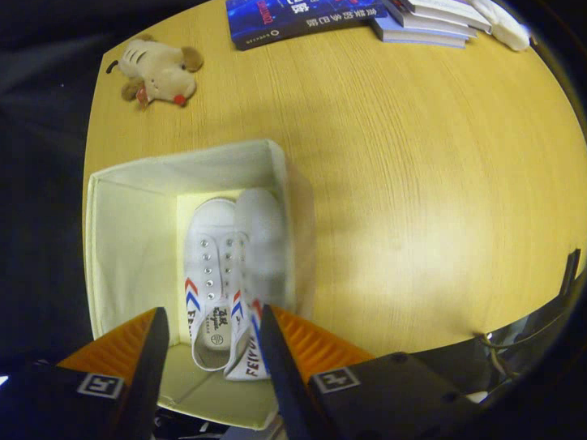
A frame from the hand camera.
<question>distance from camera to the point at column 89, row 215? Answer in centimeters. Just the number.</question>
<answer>22.0</answer>
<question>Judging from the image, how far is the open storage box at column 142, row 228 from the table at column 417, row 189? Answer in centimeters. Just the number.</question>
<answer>34.4</answer>
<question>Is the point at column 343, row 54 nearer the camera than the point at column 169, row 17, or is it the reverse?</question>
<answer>point at column 343, row 54</answer>
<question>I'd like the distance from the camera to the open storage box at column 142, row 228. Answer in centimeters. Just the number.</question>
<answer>28.6</answer>
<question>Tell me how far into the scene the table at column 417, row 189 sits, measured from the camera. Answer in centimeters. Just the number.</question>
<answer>30.6</answer>
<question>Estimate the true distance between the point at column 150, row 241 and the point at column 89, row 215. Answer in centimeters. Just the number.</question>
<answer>9.3</answer>
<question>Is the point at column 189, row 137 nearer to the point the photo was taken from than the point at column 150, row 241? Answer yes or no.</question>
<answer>No.</answer>
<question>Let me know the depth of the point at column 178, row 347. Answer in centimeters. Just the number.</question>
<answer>32.6</answer>
